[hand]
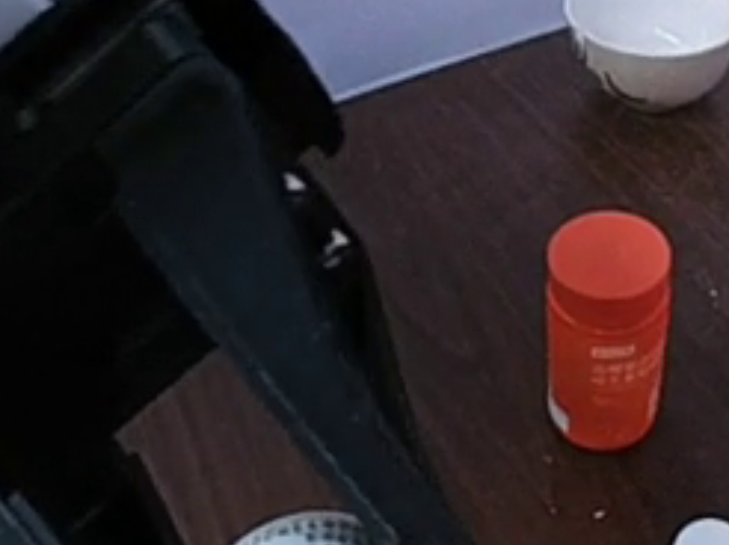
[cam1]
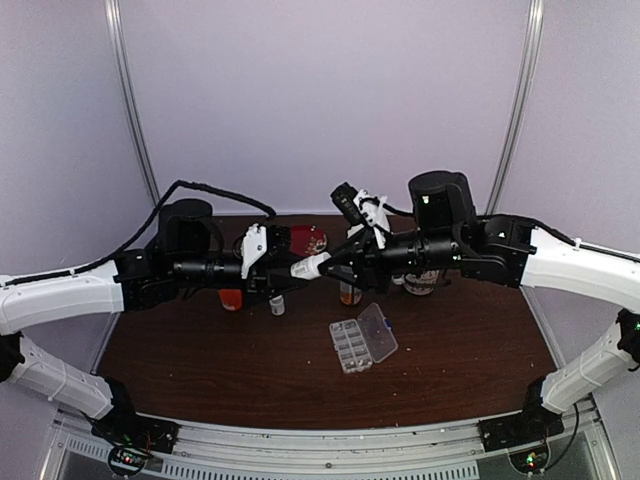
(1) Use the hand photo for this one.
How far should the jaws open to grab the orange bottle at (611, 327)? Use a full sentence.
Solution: To grasp the orange bottle at (611, 327), the gripper must open about 52 mm.
